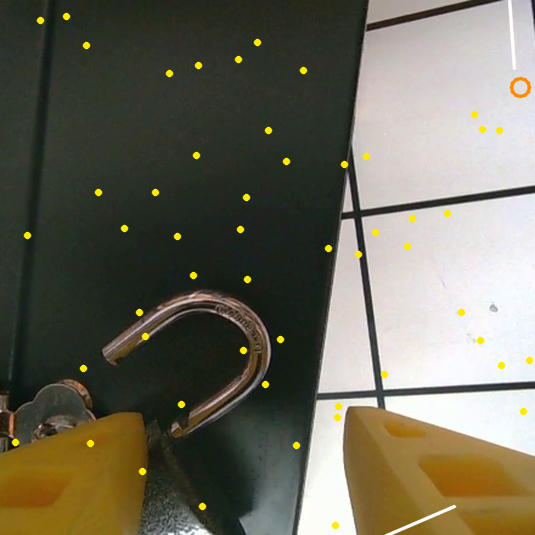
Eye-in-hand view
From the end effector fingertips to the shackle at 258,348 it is 0.7 inches.
